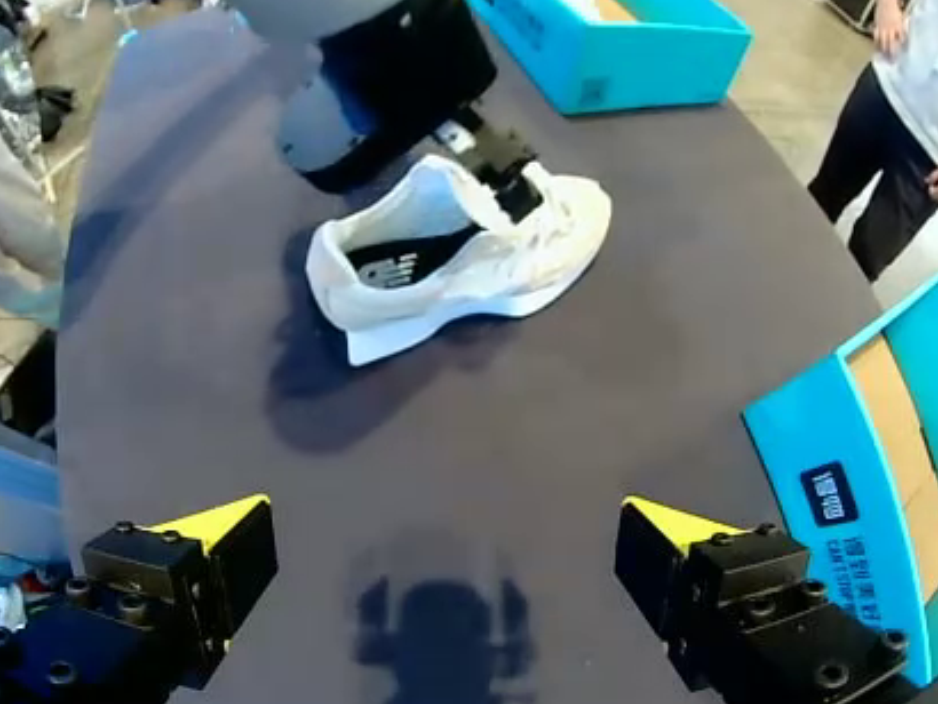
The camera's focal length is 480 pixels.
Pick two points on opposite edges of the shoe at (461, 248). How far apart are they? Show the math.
Actual span ≈ 13.4 cm
Opposite edges: (434, 156), (481, 314)
Span in pixels = √((481 − 434)² + (314 − 156)²) = 165 px
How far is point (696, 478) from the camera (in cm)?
36.8
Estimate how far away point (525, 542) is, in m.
0.346
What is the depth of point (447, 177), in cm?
35.8
